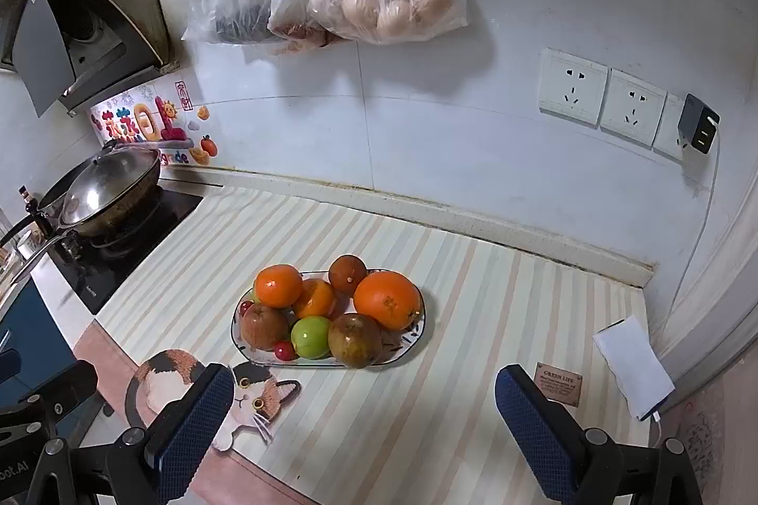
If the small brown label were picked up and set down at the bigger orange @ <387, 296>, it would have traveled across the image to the left.
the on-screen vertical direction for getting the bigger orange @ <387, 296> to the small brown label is down
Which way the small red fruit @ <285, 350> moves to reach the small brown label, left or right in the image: right.
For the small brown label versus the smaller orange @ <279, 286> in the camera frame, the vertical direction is down.
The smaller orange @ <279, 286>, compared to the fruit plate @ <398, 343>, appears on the left side in the image.
